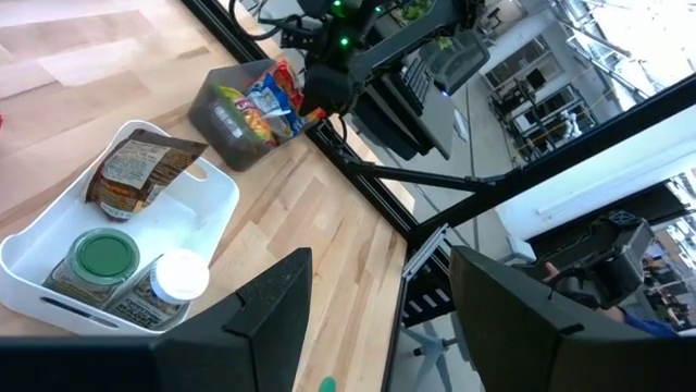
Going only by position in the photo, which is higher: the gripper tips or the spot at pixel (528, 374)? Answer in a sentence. The gripper tips are higher in the photo.
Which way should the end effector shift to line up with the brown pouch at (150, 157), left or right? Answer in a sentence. The brown pouch at (150, 157) lies to the gripper's left.
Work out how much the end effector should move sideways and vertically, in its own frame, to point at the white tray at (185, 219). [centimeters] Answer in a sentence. To line the gripper up with the white tray at (185, 219) in its own frame, it should move 21.7 cm left and 11.7 cm down.
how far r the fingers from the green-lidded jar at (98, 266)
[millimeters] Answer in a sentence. Distance from the claw tips to the green-lidded jar at (98, 266) is estimated at 237 mm.
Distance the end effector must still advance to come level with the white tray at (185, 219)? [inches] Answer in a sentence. The axial distance from the jaws to the white tray at (185, 219) is 12.0 in.
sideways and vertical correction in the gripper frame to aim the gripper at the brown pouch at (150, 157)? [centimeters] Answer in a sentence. The in-plane displacement from the gripper axis to the brown pouch at (150, 157) amounts to 21.3 cm left and 2.5 cm down.
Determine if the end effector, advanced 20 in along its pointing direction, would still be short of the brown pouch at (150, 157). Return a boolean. False
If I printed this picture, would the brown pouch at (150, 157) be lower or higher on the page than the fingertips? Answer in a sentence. In the picture, the brown pouch at (150, 157) appears higher than the fingertips.
